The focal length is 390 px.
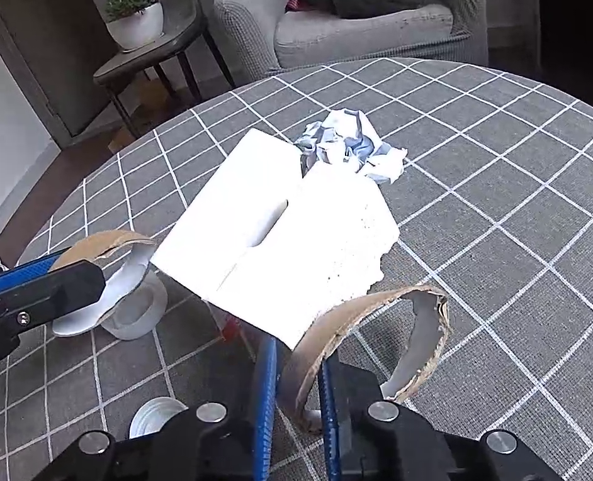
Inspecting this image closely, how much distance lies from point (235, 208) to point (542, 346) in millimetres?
126

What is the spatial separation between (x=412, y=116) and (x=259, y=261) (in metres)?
0.163

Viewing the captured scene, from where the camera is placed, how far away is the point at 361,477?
64mm

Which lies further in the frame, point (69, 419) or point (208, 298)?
point (69, 419)

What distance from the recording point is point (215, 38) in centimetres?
145.6

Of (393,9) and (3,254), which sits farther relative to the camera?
(3,254)

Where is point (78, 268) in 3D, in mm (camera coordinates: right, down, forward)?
(-86, 11, 136)

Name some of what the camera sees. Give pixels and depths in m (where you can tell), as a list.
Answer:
- small round white lid (155, 414)
- torn white cardboard box (279, 240): 0.136 m

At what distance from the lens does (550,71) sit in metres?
1.106

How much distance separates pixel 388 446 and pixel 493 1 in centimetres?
168.1

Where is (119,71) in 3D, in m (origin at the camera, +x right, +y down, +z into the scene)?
(-0.613, -0.585, 1.146)

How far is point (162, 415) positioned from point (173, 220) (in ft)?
0.422

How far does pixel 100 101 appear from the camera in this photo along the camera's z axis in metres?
2.310

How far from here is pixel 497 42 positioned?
4.274 feet

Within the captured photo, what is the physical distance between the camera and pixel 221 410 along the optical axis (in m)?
0.078

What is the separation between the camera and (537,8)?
3.111 ft

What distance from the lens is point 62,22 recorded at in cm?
190.5

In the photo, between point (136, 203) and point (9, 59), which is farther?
point (9, 59)
